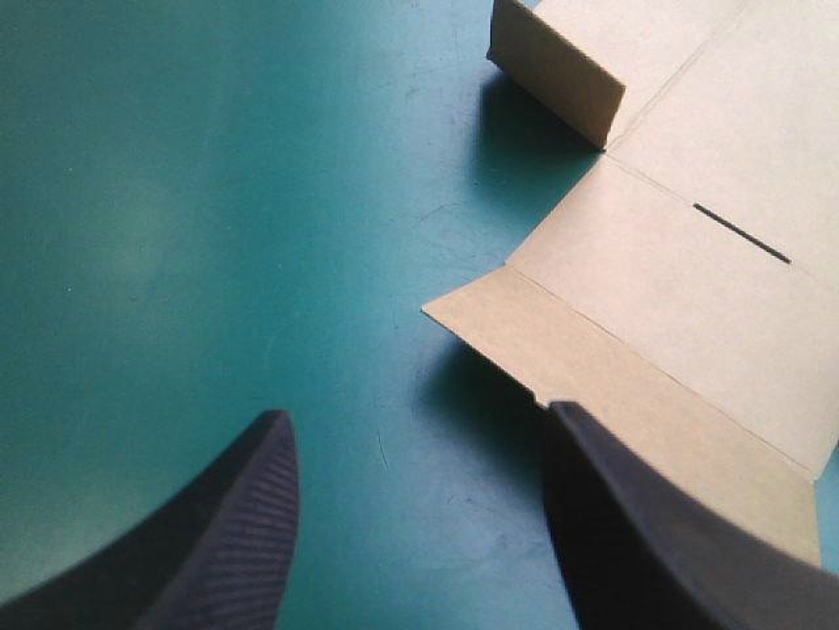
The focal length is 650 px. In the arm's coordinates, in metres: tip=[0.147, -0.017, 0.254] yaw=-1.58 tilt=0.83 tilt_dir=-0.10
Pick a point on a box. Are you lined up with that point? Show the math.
Box: pixel (695, 289)
Spot straight below the gripper: (380, 545)
Error right in the picture ≈ 0.170 m
Error up in the picture ≈ 0.126 m
Picture right, in the arm's axes = (cos(yaw), sin(yaw)) = (cos(-1.58), sin(-1.58)) = (-0.009, -1.000)
Picture up, in the arm's axes = (-sin(yaw), cos(yaw)) = (1.000, -0.009)
Move = error right · picture right + error up · picture up = 0.170 · (-0.009, -1.000) + 0.126 · (1.000, -0.009) = (0.124, -0.171) m
New position = tip + move = (0.147, -0.017) + (0.124, -0.171) = (0.271, -0.188) m
Length of the move = √(0.124² + (-0.171)²) = 0.211 m
Lined up (within 0.02 m)? 0.211 ≥ 0.02, so no
